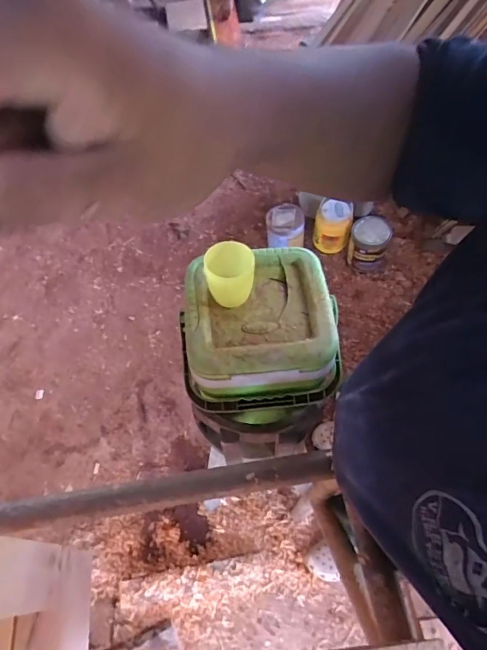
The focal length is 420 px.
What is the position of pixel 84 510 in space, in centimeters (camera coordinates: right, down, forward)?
(-25.1, 29.3, 66.0)

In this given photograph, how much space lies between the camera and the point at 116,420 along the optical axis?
1574mm

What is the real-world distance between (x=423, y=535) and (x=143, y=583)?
48.88 inches

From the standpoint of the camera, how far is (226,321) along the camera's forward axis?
75.1 centimetres

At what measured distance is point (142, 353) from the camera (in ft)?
5.784

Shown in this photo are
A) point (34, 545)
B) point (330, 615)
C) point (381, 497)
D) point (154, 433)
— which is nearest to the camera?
point (381, 497)

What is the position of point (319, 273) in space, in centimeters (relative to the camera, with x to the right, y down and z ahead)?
(14.6, -9.8, 80.6)

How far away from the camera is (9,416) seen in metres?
1.610

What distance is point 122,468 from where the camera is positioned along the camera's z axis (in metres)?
1.472

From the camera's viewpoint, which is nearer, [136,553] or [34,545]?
[34,545]

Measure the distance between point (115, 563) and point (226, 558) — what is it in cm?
35.7

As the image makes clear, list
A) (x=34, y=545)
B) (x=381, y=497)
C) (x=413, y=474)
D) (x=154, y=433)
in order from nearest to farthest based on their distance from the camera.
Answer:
1. (x=413, y=474)
2. (x=381, y=497)
3. (x=34, y=545)
4. (x=154, y=433)

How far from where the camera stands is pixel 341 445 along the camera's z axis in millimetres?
477

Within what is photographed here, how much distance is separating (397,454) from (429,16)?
97.67 inches

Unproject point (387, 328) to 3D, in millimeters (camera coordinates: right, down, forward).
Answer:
(623, 13, 1810)

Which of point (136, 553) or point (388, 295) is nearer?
point (136, 553)

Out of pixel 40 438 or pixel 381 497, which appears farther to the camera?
pixel 40 438

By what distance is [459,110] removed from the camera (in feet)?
0.853

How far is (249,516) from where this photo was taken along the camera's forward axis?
4.530ft

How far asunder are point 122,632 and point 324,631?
59.2cm

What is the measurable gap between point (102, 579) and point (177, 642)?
29.8cm

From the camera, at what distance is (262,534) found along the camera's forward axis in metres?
1.355

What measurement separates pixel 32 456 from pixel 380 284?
160.6 cm
